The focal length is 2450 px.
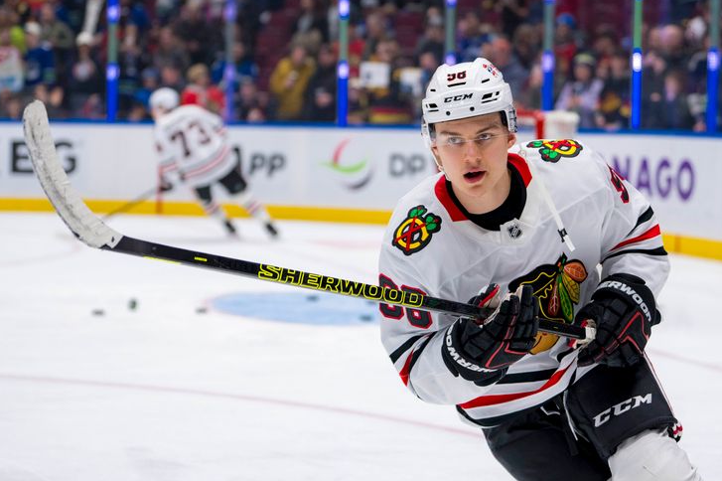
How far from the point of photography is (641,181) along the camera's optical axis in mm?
17107

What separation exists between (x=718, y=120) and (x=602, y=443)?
472 inches

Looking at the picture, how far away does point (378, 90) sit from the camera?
65.1 feet

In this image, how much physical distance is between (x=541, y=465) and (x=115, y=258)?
36.9 ft

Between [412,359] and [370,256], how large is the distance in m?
11.7

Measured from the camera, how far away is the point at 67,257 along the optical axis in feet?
51.3

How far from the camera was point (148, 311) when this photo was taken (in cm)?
1180

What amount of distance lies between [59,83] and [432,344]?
16.5 metres

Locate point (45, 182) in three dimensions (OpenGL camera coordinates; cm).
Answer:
(-50, 9, -388)

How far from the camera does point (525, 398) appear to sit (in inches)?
177

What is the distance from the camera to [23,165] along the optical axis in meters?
20.8

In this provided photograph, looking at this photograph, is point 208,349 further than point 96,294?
No

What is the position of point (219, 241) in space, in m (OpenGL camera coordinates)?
(-1.03, -0.01, -17.83)

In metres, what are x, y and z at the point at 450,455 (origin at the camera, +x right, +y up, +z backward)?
(0.25, -0.61, -6.97)

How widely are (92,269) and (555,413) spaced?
10155 millimetres

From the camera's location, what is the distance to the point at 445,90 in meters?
4.27

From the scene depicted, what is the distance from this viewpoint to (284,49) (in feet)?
66.2

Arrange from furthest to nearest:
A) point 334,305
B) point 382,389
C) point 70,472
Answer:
point 334,305
point 382,389
point 70,472

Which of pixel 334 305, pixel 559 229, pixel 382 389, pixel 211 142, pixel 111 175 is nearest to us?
pixel 559 229

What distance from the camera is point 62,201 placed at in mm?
3880

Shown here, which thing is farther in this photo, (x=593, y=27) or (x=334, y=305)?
(x=593, y=27)

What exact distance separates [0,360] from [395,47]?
10.7 metres

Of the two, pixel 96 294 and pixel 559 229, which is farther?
pixel 96 294
